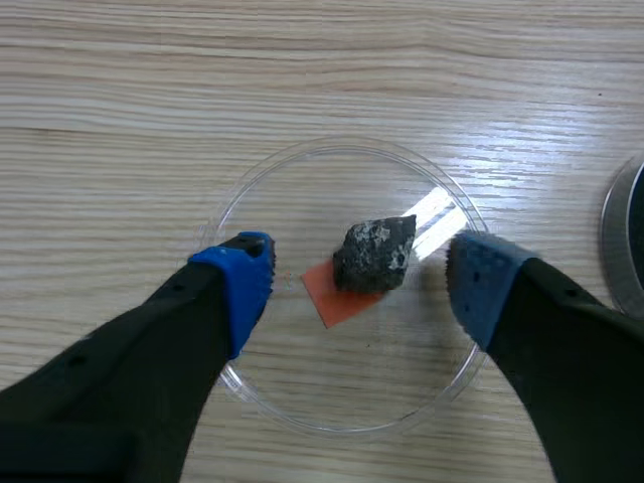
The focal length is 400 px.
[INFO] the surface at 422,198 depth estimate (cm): 13.2
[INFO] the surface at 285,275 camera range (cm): 12.9
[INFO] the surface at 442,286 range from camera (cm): 12.7
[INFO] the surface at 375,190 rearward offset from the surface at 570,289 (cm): 4.6
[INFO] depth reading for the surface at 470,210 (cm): 13.1
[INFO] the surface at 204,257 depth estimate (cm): 10.3
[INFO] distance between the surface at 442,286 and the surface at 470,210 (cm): 2.7
